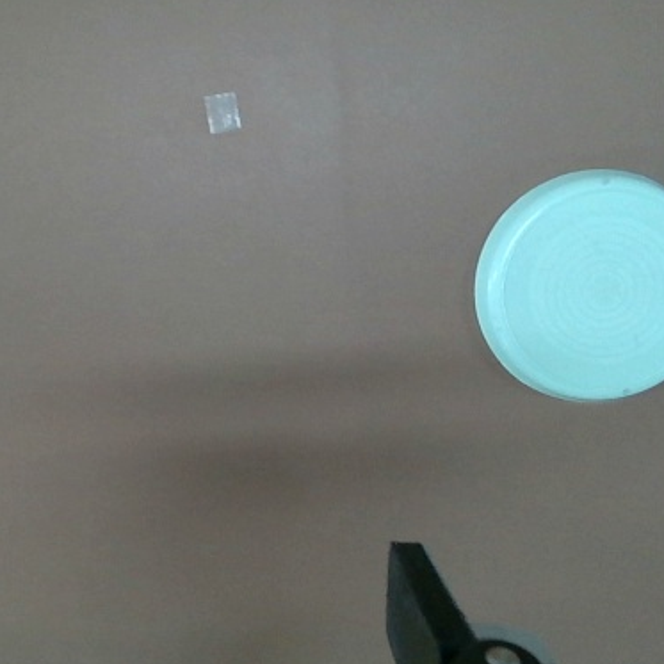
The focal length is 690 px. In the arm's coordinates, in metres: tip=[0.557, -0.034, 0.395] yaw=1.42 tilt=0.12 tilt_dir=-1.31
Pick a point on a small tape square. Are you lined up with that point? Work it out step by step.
Small tape square: pixel (221, 109)
Spot straight below the gripper: (272, 305)
Offset right in the image ≈ -0.039 m
Offset up in the image ≈ 0.155 m
Image right, in the arm's axes = (cos(yaw), sin(yaw)) = (cos(1.42), sin(1.42)) = (0.150, 0.989)
Image up, in the arm's axes = (-sin(yaw), cos(yaw)) = (-0.989, 0.150)
Move = offset right × image right + offset up × image up = -0.039 × (0.150, 0.989) + 0.155 × (-0.989, 0.150) = (-0.159, -0.015) m
New position = tip + move = (0.557, -0.034) + (-0.159, -0.015) = (0.398, -0.049) m
Distance to move = √((-0.159)² + (-0.015)²) = 0.160 m
Lined up (within 0.02 m)? 0.160 ≥ 0.02, so no
